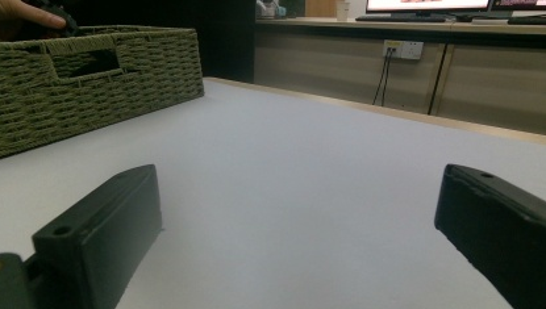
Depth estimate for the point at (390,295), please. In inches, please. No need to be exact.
About 7 in
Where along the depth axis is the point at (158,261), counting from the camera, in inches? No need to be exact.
About 8 in
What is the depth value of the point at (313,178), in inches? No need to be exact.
About 11 in
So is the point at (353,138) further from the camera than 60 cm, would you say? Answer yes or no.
No
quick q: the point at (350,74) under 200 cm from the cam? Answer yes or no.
Yes
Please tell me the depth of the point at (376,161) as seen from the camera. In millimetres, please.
About 319 mm
